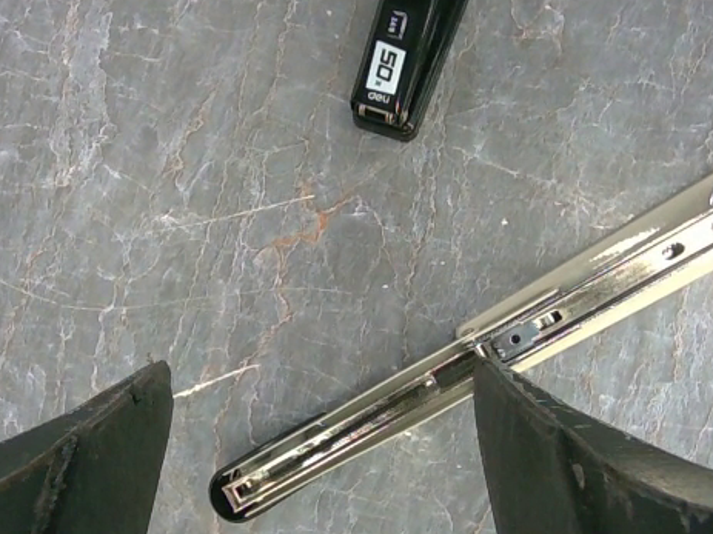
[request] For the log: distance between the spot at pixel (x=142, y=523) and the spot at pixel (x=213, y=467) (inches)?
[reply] I'd say 7.5 inches.
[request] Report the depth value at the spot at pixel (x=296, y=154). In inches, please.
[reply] I'd say 12.0 inches.
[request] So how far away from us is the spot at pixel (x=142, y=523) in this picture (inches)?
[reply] It's about 4.8 inches away.
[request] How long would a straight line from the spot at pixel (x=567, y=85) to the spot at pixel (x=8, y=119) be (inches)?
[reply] It comes to 11.6 inches.
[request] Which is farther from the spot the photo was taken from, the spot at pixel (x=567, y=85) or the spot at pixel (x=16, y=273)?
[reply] The spot at pixel (x=16, y=273) lies farther out.
